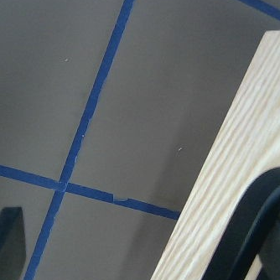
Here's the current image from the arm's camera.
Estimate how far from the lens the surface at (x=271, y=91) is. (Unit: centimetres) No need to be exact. 24 cm.
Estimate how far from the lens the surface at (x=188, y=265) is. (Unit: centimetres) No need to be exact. 25 cm.
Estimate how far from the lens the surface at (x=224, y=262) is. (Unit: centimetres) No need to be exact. 14 cm.
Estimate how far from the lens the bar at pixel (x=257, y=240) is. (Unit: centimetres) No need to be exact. 14 cm.
